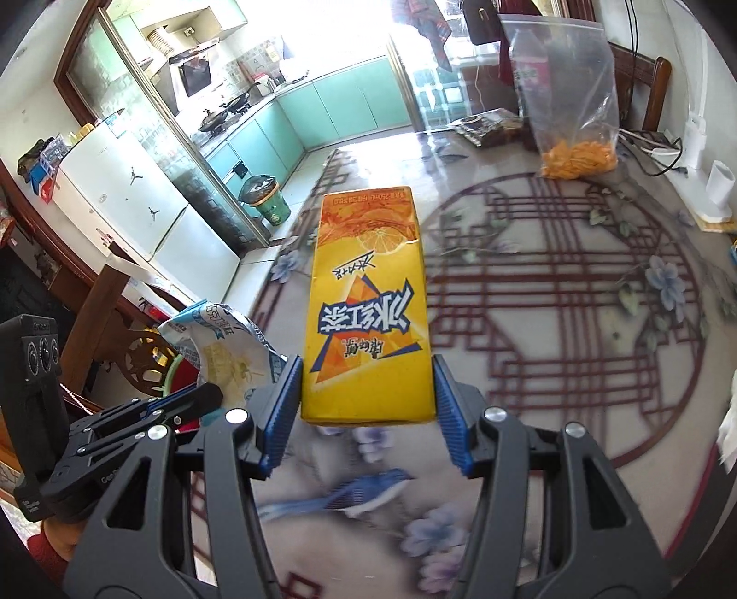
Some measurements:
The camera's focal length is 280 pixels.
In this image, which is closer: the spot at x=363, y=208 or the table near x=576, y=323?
the spot at x=363, y=208
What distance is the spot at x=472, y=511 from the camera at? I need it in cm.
approx. 17.9 cm
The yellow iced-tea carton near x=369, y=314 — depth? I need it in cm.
approx. 12.3 cm
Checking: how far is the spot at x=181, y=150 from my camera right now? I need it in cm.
approx. 129.9 cm
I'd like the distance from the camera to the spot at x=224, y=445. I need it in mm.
approx. 62 mm
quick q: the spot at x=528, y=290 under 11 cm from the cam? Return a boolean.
false
